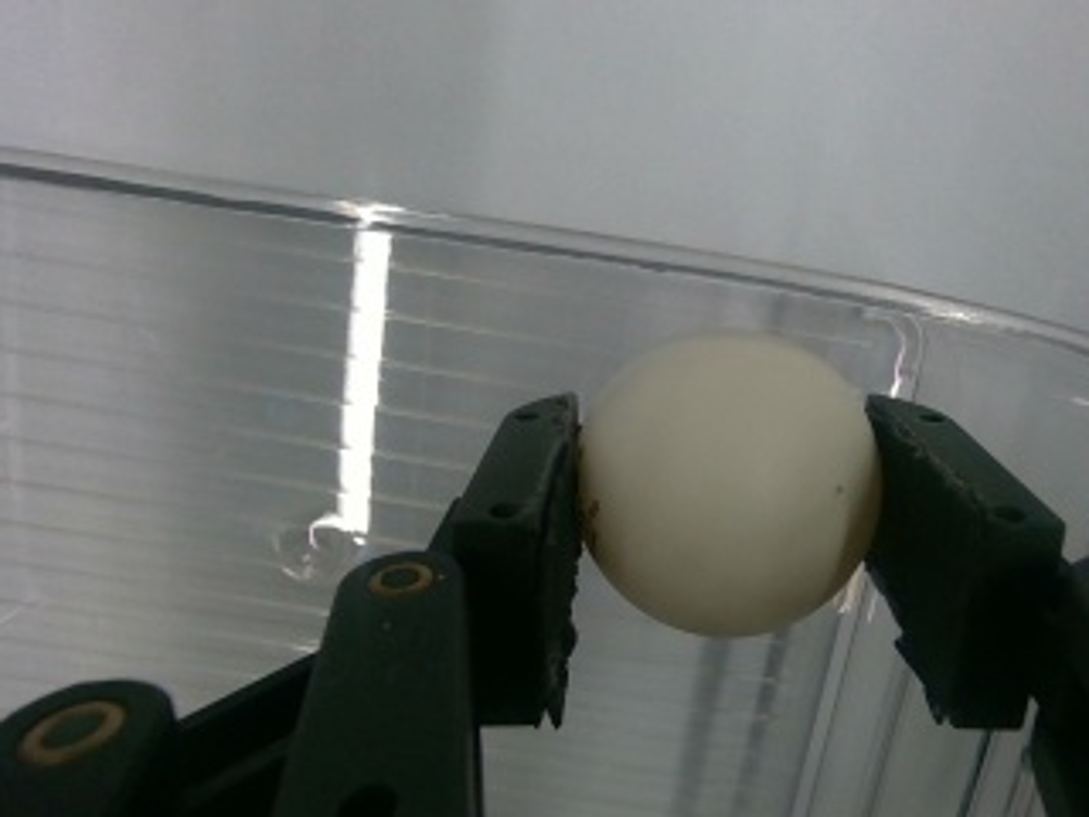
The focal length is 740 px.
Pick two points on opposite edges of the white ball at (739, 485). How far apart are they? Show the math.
True size ≈ 3.5 cm
Opposite edges: (580, 485), (879, 485)
Apparent size = 879 − 580 = 299 px
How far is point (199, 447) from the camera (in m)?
0.175
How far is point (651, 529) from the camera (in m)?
0.079
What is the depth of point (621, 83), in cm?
15.3
